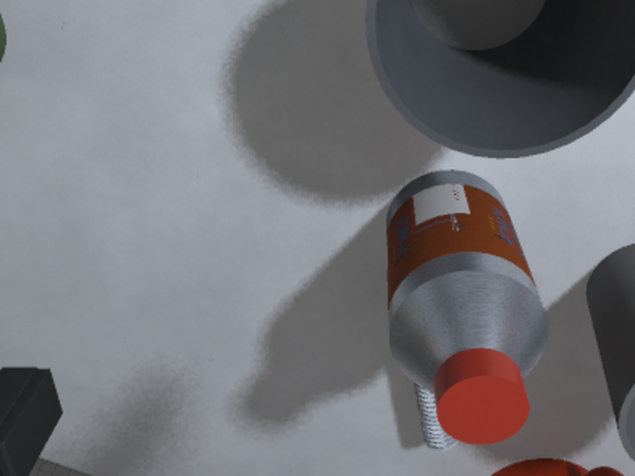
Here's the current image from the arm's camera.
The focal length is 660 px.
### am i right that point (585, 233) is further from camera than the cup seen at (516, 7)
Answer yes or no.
Yes.

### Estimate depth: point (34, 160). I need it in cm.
31.8 cm.

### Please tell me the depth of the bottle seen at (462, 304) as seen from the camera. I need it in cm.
22.8 cm.

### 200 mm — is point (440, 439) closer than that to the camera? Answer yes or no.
No.

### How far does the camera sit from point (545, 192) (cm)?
30.6 cm.

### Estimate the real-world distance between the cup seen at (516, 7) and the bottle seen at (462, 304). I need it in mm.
126 mm.

